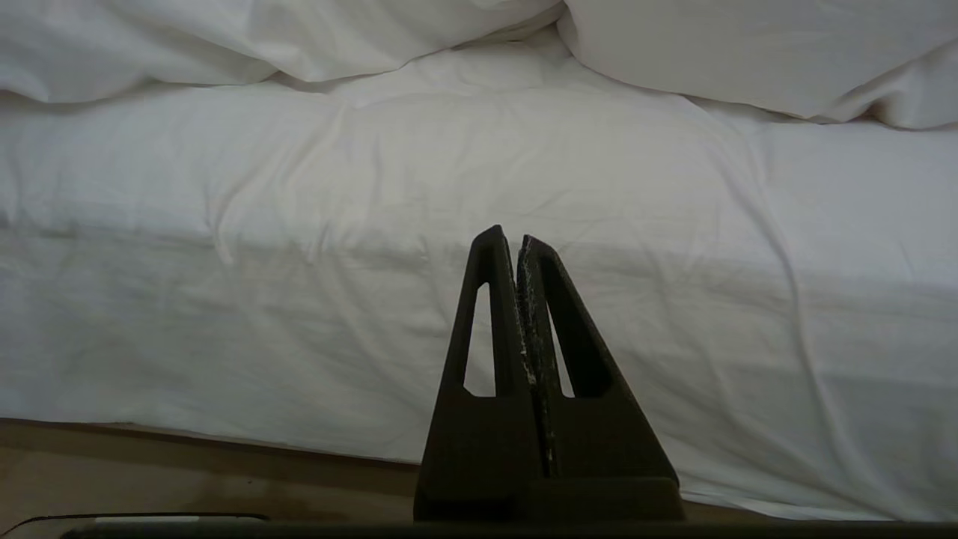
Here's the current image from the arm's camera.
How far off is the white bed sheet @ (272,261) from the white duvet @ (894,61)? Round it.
About 42 centimetres.

